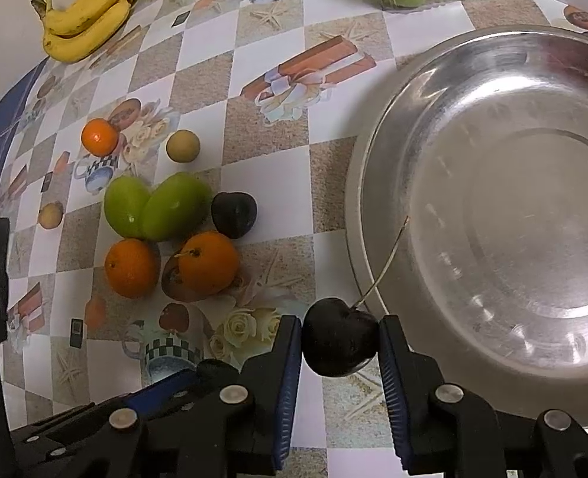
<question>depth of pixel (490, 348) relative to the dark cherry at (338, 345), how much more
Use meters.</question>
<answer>Pixel (490, 348) is farther by 0.045 metres.</answer>
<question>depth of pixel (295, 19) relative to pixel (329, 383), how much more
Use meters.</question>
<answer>Pixel (295, 19) is farther by 0.092 metres.</answer>
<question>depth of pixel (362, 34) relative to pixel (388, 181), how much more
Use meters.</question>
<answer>Pixel (362, 34) is farther by 0.059 metres.</answer>
